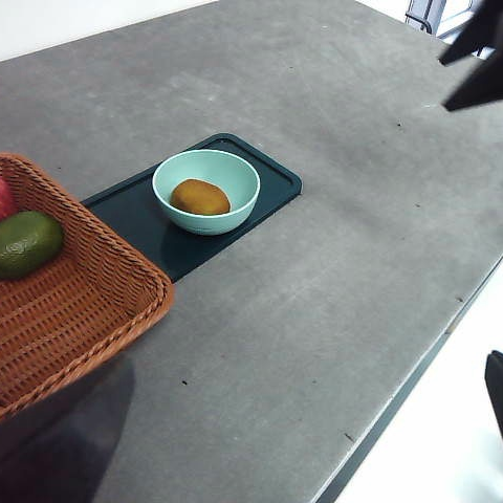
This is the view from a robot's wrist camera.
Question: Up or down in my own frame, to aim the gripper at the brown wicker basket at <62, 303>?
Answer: down

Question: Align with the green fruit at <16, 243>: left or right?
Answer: left

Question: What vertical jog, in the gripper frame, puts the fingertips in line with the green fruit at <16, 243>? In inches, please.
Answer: down 3.1 inches

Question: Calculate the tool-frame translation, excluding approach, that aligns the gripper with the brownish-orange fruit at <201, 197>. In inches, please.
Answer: left 5.0 inches and down 2.4 inches

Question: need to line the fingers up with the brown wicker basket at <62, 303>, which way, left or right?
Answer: left

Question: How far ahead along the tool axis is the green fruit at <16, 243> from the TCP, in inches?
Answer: 12.6 inches

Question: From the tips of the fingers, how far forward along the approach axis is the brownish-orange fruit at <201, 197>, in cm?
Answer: 42.6 centimetres

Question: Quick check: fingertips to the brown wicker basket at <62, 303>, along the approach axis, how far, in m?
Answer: 0.317 metres

